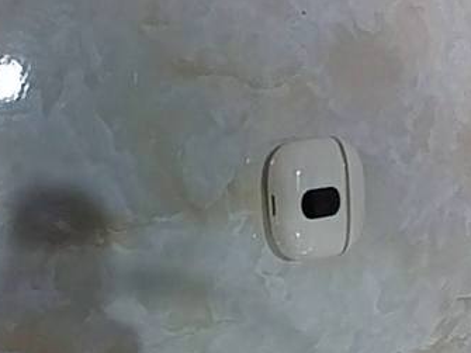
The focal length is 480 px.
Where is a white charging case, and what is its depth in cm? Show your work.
Position in the image: (312, 176)
Edge pixels: (310, 140), (318, 257)
Apparent span = sqrt((318 - 310)^2 + (257 - 140)^2) = 117 px
Actual span ≈ 5.0 cm
Depth = focal length * actual span / apparent span = 480 * 5.0 / 117 = 20.5 cm
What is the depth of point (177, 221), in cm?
19.8
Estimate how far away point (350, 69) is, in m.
0.223
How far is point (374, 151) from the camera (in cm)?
23.0
